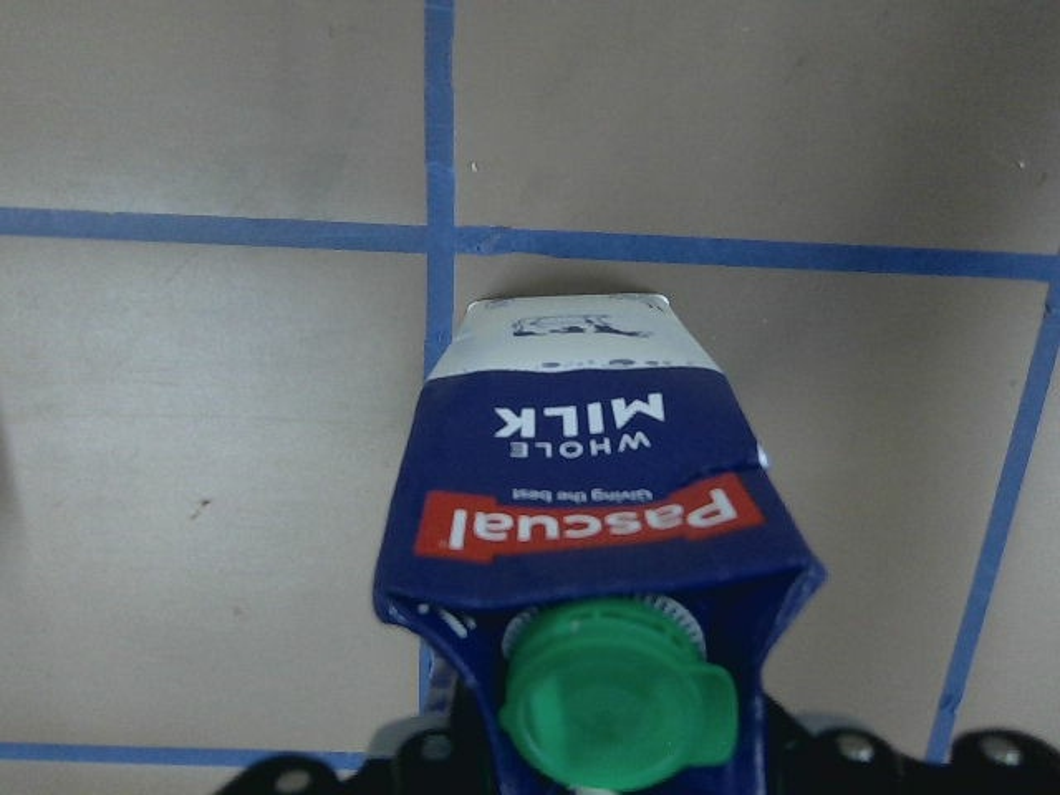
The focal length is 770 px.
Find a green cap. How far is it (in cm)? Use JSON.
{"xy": [616, 704], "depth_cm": 11.4}
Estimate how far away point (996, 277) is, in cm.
29.0
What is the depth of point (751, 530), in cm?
13.0
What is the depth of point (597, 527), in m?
0.134
